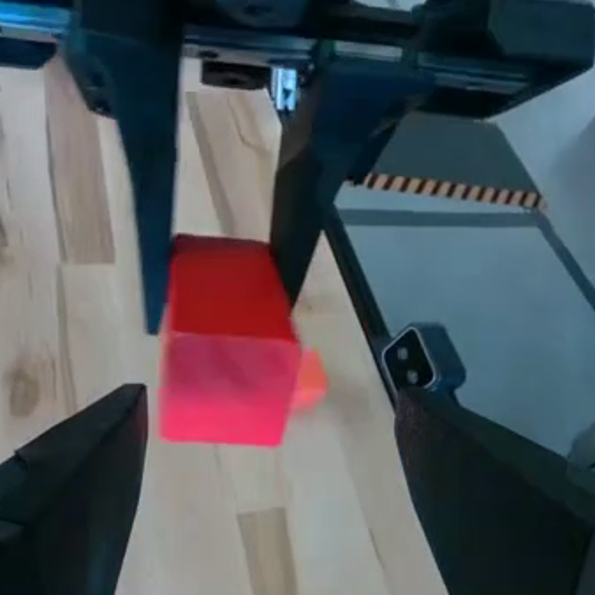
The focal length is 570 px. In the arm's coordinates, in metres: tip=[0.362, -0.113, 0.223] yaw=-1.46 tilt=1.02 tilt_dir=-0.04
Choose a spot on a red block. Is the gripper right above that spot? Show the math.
Red block: pixel (233, 347)
Going straight down, the gripper lands: below the image
Error right in the image ≈ -0.009 m
Error up in the image ≈ 0.014 m
Image right, in the arm's axes = (cos(yaw), sin(yaw)) = (cos(-1.46), sin(-1.46)) = (0.111, -0.994)
Image up, in the arm's axes = (-sin(yaw), cos(yaw)) = (0.994, 0.111)
Move = error right * image right + error up * image up = -0.009 * (0.111, -0.994) + 0.014 * (0.994, 0.111) = (0.013, 0.010) m
New position = tip + move = (0.362, -0.113) + (0.013, 0.010) = (0.375, -0.103) m
Distance to move = sqrt(0.013^2 + 0.010^2) = 0.016 m
Lined up (within 0.02 m)? 0.016 < 0.02, so yes
